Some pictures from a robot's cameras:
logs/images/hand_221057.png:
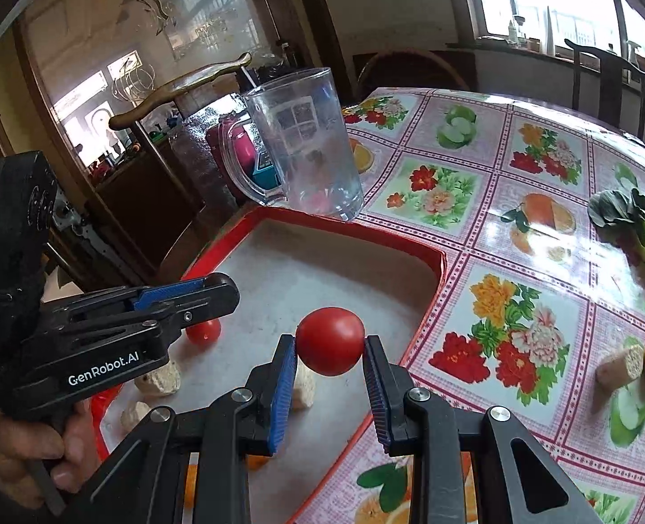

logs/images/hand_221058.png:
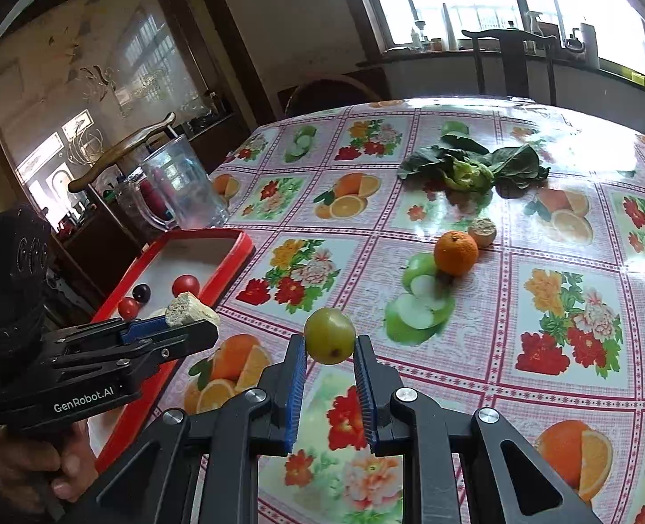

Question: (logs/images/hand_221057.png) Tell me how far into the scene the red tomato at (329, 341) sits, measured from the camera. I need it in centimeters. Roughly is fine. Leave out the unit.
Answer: 11

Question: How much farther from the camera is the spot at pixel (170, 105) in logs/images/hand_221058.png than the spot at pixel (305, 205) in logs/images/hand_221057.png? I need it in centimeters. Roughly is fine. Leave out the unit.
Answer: 110

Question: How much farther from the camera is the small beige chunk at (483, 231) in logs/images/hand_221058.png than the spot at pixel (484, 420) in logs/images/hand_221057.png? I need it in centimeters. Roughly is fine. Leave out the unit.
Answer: 14

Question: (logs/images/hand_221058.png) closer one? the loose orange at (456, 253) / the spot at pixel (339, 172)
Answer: loose orange at (456, 253)

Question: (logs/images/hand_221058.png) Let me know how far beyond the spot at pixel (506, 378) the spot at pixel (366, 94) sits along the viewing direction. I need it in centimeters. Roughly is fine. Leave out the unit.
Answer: 127

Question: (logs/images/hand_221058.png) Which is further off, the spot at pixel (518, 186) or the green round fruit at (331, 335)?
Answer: spot at pixel (518, 186)

